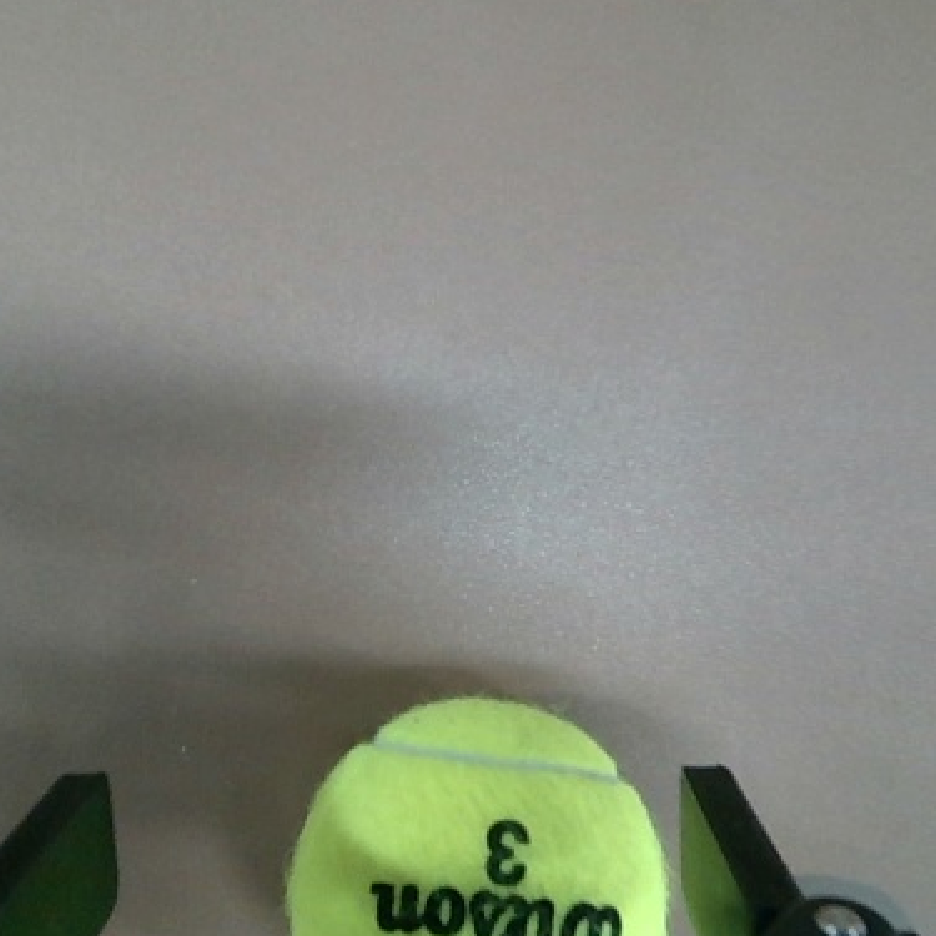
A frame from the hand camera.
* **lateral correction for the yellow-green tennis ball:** right
